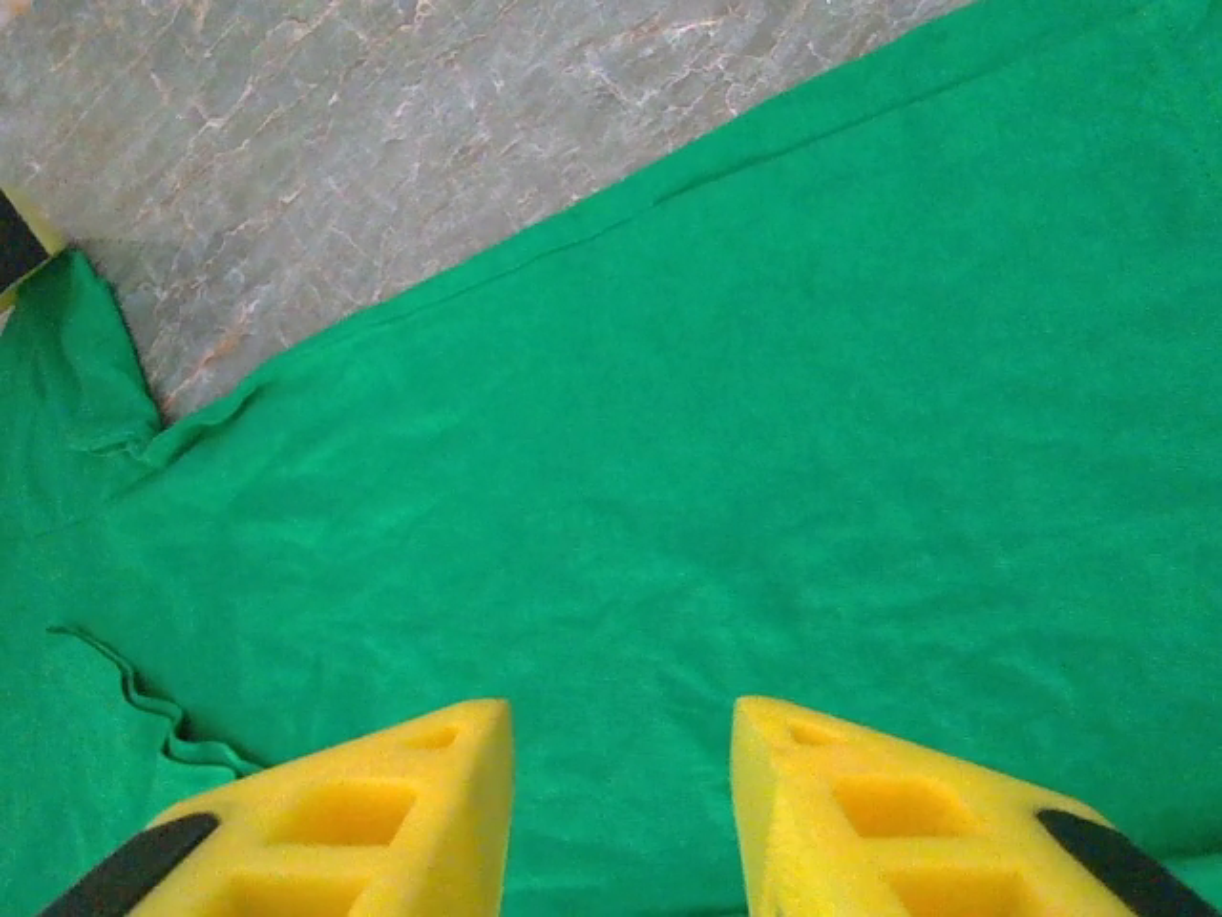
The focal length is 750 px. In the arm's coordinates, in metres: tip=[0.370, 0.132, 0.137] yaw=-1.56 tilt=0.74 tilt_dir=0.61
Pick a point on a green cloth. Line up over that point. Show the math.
Green cloth: at (829, 419)
Spot straight below the gripper: (824, 637)
Offset right in the picture ≈ 0.004 m
Offset up in the picture ≈ 0.058 m
Picture right, in the arm's axes = (cos(yaw), sin(yaw)) = (cos(-1.56), sin(-1.56)) = (0.011, -1.000)
Picture up, in the arm's axes = (-sin(yaw), cos(yaw)) = (1.000, 0.011)
Move = offset right × picture right + offset up × picture up = 0.004 × (0.011, -1.000) + 0.058 × (1.000, 0.011) = (0.058, -0.003) m
New position = tip + move = (0.370, 0.132) + (0.058, -0.003) = (0.428, 0.129) m
Distance to move = √(0.058² + (-0.003)²) = 0.058 m
Lined up before moving (within 0.02 m)? 0.058 ≥ 0.02, so no
